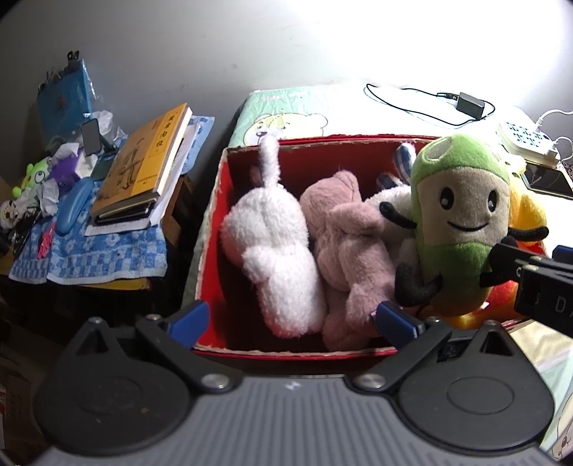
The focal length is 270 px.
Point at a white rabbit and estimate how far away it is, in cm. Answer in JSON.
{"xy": [276, 247], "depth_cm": 19.9}
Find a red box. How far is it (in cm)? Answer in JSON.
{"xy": [215, 201], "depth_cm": 21.3}
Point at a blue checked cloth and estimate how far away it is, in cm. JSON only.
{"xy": [97, 251], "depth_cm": 37.7}
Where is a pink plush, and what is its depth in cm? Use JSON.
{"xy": [347, 244], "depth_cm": 18.9}
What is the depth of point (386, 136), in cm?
24.0
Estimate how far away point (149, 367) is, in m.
0.058
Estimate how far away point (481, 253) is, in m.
0.138
